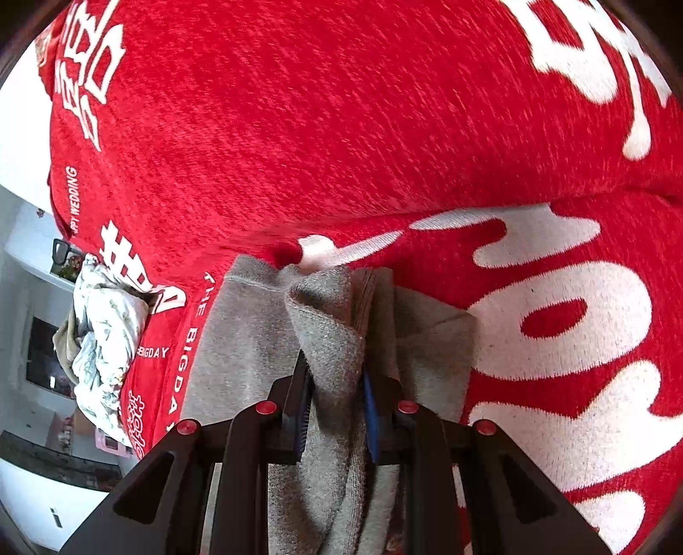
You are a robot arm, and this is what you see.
Give the 3D distance separating pixel (342, 426) and the red cloth at (342, 128). Report lengths in cm.
~14.2 cm

How far is pixel (166, 351) from where the picture was taken (cm)?
~48.3 cm

How far does pixel (285, 482) sit from the grey garment at (238, 341) (cm)?
~12.1 cm

camera to the grey garment at (238, 341) distance pls
Report lengths in cm.
~19.2 cm

What's the distance between pixel (254, 357) and pixel (268, 99) (cm)?
~16.9 cm

